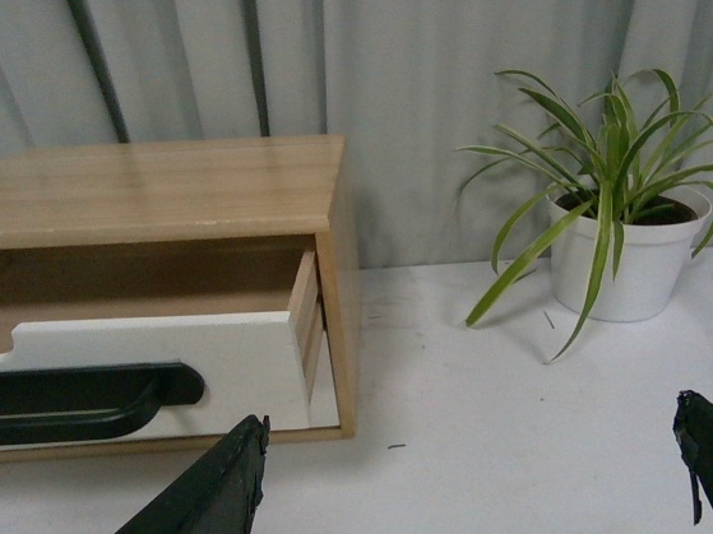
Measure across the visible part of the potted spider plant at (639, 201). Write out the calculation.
Real size ≈ 29.1 cm
Opposite edges: (637, 73), (641, 319)
Size in the image = √((641 − 637)² + (319 − 73)²) = 246 px
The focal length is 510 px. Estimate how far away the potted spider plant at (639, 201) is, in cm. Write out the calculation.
Depth = focal length × real size / size in the image = 510 × 29.1 / 246 = 60.3 cm
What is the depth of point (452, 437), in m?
0.453
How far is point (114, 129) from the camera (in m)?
0.589
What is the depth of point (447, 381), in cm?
51.8
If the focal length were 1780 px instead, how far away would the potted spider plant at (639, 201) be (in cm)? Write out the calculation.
Depth = focal length × real size / size in the image = 1780 × 29.1 / 246 = 210.6 cm
